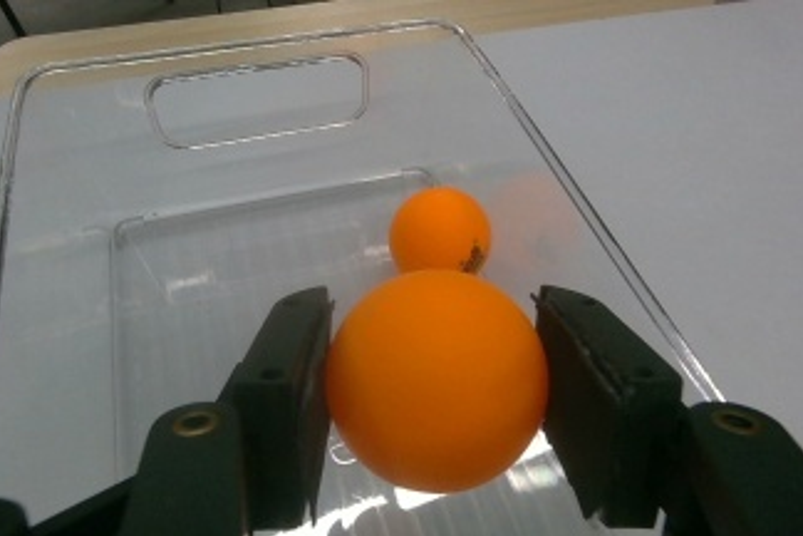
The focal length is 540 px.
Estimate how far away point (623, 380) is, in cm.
7.1
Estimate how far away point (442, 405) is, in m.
0.08
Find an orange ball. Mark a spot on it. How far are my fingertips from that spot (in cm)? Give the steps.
Where the fingertips would meet: at (427, 333), depth ≈ 11.4 cm
Orange ball: at (434, 378), depth ≈ 8.1 cm
Forward = object depth - fingertip depth = 8.1 - 11.4 = -3.3 cm
Right of the fingertips ≈ -0.2 cm
Down from the fingertips ≈ 0.5 cm
Straight-line distance = sqrt(forward^2 + right^2 + down^2) = sqrt((-3.3)^2 + (-0.2)^2 + 0.5^2) = 3.3 cm
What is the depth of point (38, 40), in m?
0.36
